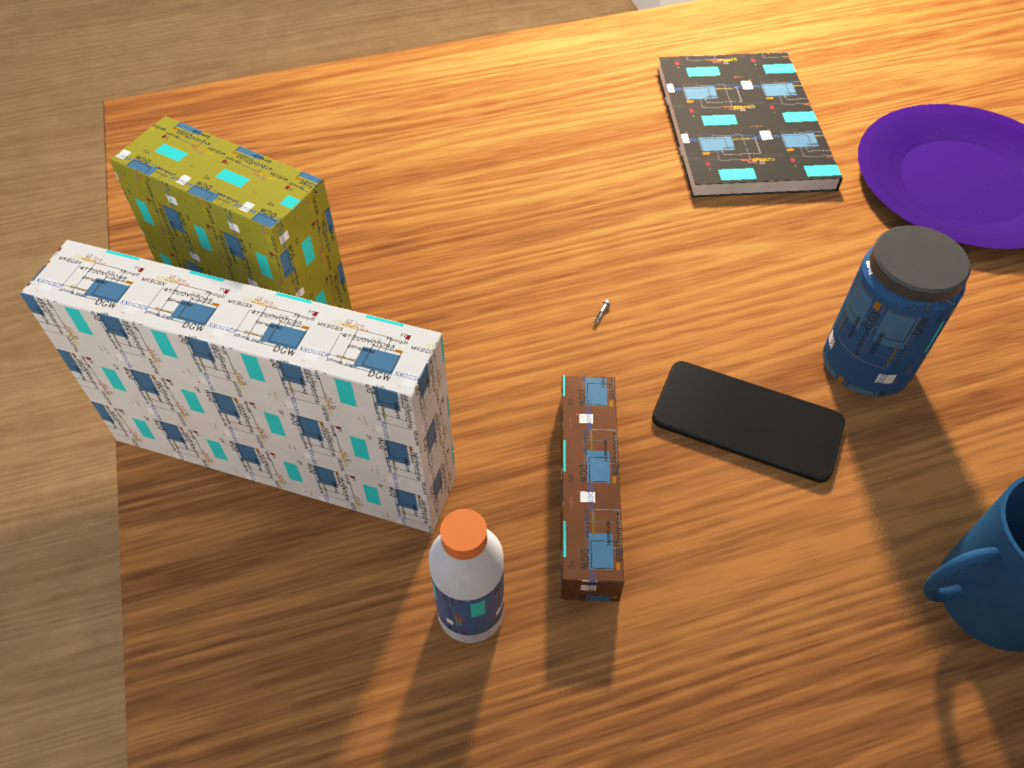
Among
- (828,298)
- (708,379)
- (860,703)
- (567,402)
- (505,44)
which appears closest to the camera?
(860,703)

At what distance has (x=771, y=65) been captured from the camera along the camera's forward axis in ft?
3.477

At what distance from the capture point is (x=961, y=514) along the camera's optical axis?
2.353 ft

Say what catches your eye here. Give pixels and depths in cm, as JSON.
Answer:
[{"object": "plate", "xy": [950, 171], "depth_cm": 96.6}, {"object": "mug", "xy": [992, 581], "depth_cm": 61.0}]

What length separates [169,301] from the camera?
23.75 inches

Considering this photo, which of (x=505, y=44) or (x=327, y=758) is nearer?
(x=327, y=758)

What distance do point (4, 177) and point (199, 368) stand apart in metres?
1.589

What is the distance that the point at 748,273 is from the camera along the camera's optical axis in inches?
34.59

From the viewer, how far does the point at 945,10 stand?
1.166 metres

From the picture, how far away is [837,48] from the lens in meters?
1.113

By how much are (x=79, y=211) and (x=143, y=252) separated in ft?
3.524

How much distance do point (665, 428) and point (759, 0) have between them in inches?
28.40

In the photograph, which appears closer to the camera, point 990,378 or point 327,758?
point 327,758

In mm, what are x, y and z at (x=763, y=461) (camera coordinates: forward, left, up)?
(742, -212, -65)

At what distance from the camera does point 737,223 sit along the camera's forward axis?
3.024ft

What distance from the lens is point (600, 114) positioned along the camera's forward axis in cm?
103.2

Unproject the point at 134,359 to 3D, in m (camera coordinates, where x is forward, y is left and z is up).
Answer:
(0.632, 0.272, 0.018)

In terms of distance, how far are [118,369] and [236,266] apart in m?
0.117
